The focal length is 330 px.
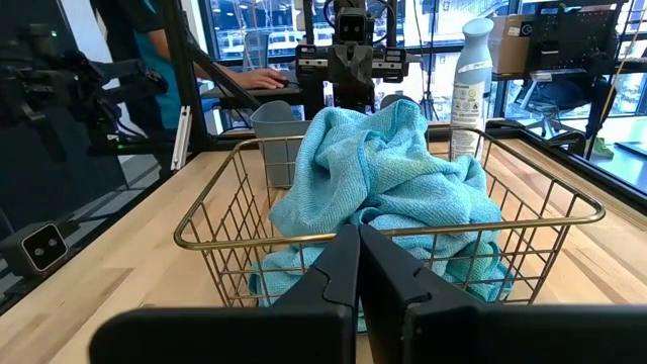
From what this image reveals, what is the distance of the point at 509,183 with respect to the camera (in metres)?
0.53

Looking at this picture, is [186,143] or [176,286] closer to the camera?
[176,286]

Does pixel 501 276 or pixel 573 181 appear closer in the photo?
pixel 501 276

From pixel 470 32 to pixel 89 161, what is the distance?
109.71 inches

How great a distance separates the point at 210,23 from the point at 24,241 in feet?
12.14

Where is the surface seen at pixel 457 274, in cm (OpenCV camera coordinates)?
(10.0, 7.3, 25.6)

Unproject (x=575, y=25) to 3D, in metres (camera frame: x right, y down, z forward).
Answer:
(1.473, -0.934, 1.939)

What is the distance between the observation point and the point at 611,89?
6.842 feet

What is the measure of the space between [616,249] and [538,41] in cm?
215.1

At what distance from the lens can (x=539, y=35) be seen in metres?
2.01

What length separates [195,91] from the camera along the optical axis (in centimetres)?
72.2

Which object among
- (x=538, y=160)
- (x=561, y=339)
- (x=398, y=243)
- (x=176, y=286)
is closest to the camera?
(x=561, y=339)

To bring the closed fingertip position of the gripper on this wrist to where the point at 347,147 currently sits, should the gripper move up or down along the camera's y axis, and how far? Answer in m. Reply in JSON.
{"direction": "up", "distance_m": 0.046}

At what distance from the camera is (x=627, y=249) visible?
0.36m

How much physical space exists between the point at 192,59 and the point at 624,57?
257.0 centimetres

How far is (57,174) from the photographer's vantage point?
217.8 centimetres

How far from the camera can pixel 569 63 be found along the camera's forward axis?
6.666ft

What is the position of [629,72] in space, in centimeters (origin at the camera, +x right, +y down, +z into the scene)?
(195.5, -71.4, 211.7)

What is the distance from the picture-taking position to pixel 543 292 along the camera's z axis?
0.31m

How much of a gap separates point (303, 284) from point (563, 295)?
0.34 metres

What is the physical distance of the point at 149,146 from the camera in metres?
0.79

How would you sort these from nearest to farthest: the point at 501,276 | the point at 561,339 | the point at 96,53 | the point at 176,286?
the point at 561,339 < the point at 501,276 < the point at 176,286 < the point at 96,53

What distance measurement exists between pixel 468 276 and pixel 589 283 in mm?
167

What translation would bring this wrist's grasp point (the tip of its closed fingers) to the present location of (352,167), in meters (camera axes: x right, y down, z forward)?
(0.006, -0.029, 0.135)

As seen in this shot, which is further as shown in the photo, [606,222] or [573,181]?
[573,181]

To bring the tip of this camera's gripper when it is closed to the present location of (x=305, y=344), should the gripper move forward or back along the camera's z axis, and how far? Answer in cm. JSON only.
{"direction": "back", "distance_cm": 7.4}

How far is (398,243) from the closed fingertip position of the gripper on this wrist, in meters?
0.13
